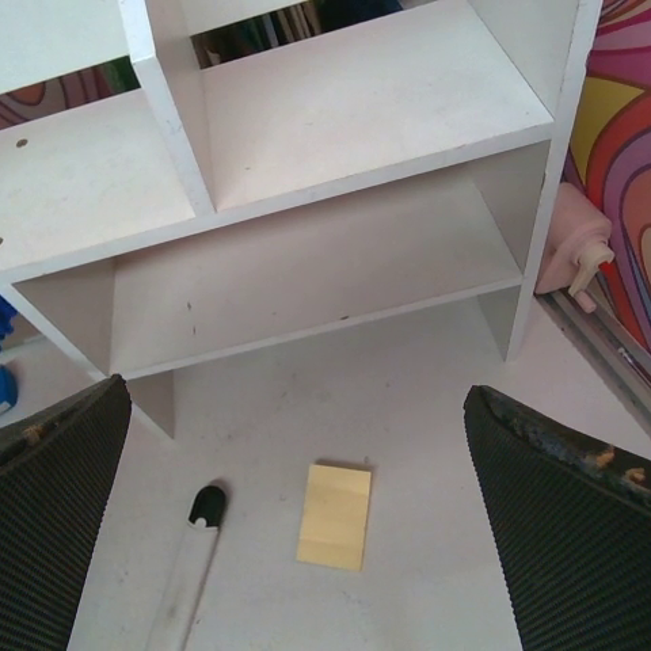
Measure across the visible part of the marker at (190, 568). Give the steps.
True size ≈ 2.8 cm
Endpoints: (173, 563), (207, 574)
Apparent size = sqrt((207 - 173)^2 + (574 - 563)^2) = 36 px
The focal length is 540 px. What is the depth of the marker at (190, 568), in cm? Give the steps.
Distance = focal length * true size / apparent size = 540 * 2.8 / 36 = 42.0 cm
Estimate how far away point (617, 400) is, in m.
0.434
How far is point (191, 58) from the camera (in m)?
0.327
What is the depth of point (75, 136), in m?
0.358
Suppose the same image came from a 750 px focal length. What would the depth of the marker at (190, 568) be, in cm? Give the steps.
Distance = focal length * true size / apparent size = 750 * 2.8 / 36 = 58.3 cm
